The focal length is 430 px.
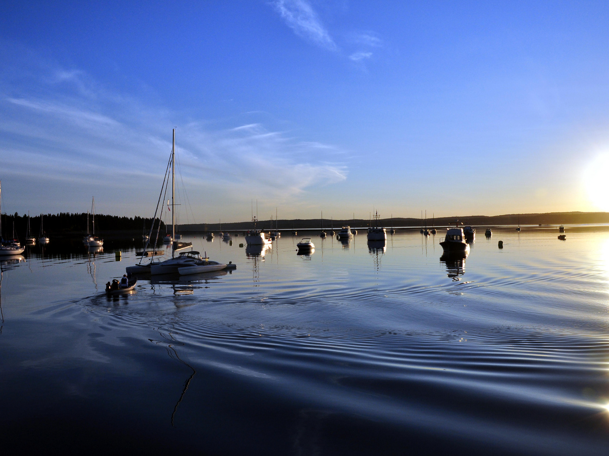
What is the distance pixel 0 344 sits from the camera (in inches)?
670

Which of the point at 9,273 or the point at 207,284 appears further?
the point at 9,273

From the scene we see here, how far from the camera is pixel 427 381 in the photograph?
37.0 ft

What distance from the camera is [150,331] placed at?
62.0 feet

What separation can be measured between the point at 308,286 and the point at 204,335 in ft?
60.8

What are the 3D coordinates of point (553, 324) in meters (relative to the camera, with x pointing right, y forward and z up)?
(11.46, 19.30, -4.46)

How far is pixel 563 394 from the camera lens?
1001 centimetres

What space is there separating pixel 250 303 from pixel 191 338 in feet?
31.9

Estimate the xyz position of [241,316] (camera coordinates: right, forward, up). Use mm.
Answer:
(-3271, 22369, -4669)

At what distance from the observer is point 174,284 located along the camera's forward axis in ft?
124

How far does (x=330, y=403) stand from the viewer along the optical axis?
392 inches

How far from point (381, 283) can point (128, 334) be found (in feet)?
75.8

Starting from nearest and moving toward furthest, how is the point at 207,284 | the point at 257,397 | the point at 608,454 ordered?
1. the point at 608,454
2. the point at 257,397
3. the point at 207,284

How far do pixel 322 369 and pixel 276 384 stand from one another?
1801 millimetres

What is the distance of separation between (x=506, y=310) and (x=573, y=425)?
16.1 m

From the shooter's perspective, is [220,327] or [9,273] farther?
[9,273]

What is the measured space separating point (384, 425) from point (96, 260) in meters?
71.6

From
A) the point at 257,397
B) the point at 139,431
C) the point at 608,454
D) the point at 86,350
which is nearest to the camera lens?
the point at 608,454

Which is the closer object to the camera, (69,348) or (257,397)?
(257,397)

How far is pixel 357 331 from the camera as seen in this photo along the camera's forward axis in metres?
18.3

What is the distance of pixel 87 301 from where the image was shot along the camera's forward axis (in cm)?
2839

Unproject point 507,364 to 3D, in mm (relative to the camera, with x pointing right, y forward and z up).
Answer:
(6117, 12695, -4121)

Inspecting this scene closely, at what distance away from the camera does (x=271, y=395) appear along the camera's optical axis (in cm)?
1054
